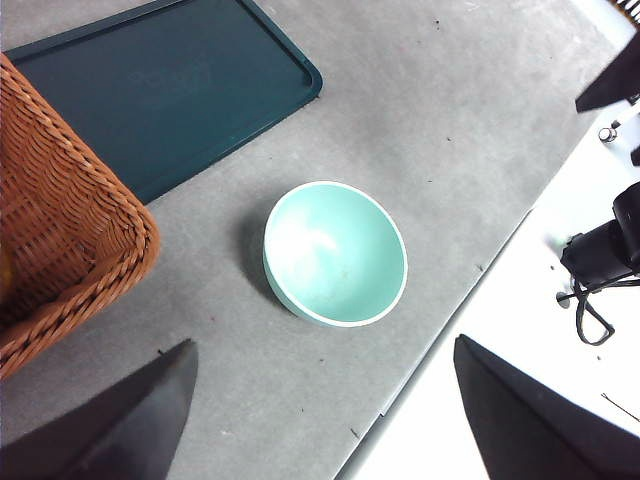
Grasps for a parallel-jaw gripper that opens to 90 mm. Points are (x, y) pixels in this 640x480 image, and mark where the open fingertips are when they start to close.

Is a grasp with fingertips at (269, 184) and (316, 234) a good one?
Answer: Yes

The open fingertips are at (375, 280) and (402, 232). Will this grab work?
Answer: No

